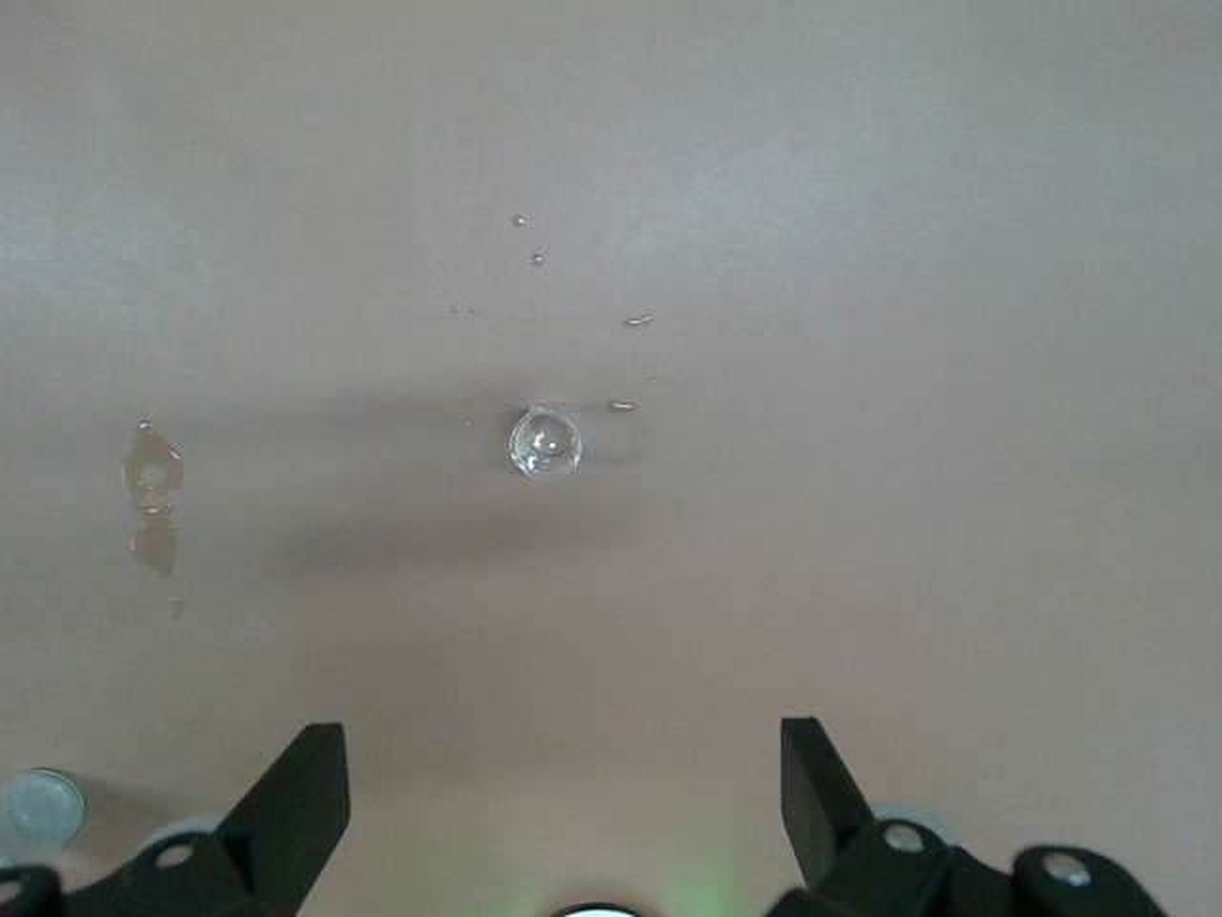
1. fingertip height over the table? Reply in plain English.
The fingertips are 0.437 metres off the table.
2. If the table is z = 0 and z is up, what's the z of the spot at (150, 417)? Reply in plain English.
Relative to the table, the height of the spot at (150, 417) is 0.000 metres.
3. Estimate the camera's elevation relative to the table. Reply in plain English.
The lens's height over the table is 0.583 metres.
